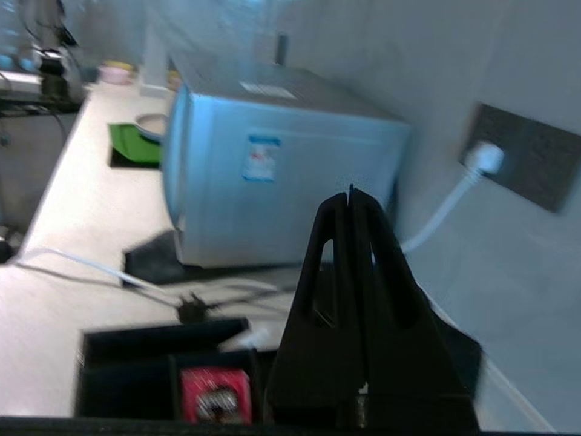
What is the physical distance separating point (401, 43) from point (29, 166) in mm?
1509

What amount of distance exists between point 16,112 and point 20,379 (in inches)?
45.70

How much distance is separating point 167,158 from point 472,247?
47.4cm

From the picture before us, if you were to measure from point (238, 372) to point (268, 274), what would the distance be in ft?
0.835

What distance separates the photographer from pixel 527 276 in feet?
1.487

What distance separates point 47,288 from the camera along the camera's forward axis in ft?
1.839

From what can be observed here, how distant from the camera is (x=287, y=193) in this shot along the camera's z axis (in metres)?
0.597

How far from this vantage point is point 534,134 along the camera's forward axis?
1.450 feet

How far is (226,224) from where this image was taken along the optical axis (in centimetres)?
59.2

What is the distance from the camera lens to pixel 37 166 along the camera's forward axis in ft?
5.245

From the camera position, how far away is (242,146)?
54.1 centimetres

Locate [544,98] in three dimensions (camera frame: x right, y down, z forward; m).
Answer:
(0.292, -0.138, 0.430)

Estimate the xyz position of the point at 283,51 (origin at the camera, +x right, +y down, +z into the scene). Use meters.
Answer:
(-0.021, -0.495, 1.166)

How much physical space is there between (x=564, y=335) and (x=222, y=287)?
44.3 centimetres

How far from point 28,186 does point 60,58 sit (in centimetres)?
57.1

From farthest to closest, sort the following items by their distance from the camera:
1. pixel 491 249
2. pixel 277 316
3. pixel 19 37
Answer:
pixel 19 37
pixel 277 316
pixel 491 249

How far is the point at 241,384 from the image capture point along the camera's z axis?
40.4 centimetres

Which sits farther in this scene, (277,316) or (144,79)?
(144,79)

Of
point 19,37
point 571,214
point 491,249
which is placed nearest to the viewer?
point 571,214

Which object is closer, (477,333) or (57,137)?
(477,333)

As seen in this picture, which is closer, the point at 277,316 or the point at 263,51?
the point at 277,316

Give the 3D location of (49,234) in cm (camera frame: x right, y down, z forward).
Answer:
(-39.7, 2.7, 67.1)

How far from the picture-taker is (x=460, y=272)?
0.550m
